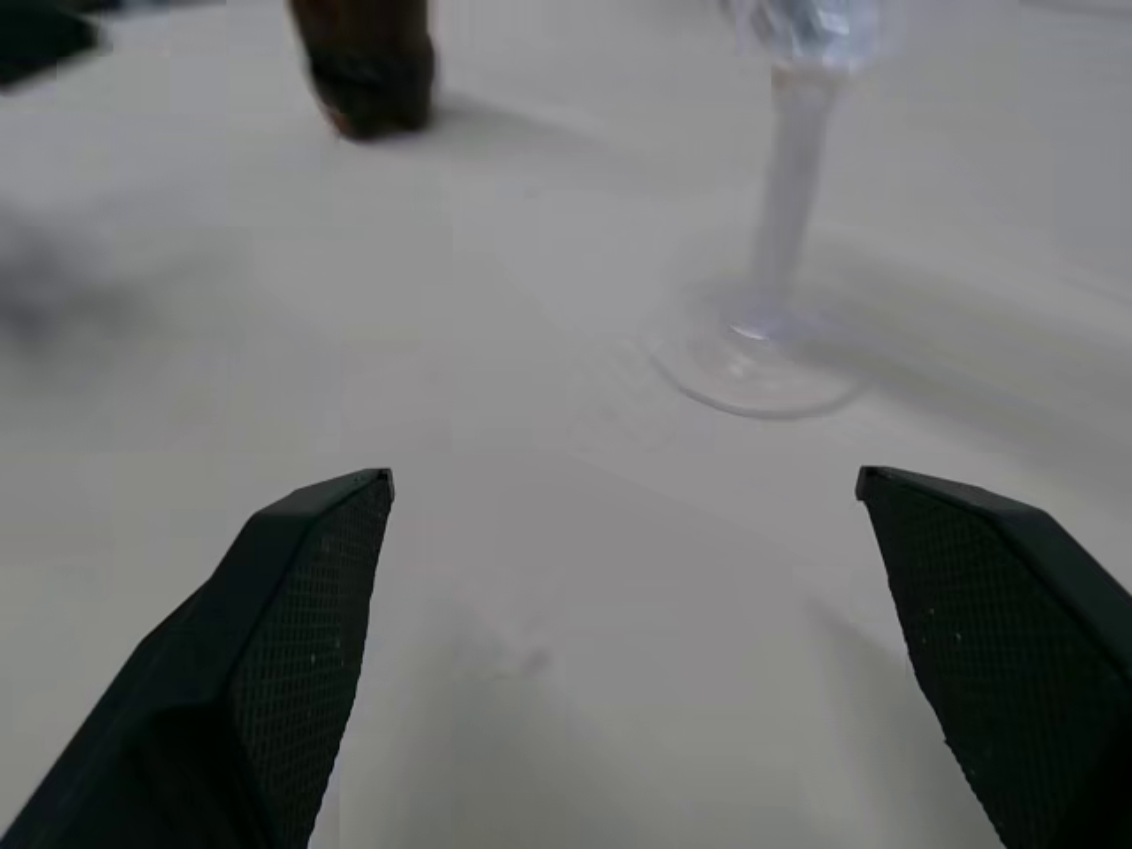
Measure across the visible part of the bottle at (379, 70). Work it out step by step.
Physical span: about 6.1 cm
Edges: (308, 70), (434, 70)
Apparent span = 434 - 308 = 126 px
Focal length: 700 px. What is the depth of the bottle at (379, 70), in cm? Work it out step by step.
Depth = focal length * physical span / apparent span = 700 * 6.1 / 126 = 33.9 cm
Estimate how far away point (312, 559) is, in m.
0.072
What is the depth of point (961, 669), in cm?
7.7
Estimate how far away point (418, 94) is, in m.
0.346
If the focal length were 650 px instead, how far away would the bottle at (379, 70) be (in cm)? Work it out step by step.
Depth = focal length * physical span / apparent span = 650 * 6.1 / 126 = 31.5 cm
